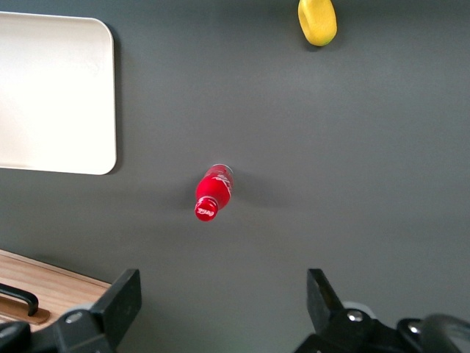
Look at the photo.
Determine how far the end effector tips are from the bottle. Measure in inches.
~9.8 inches.
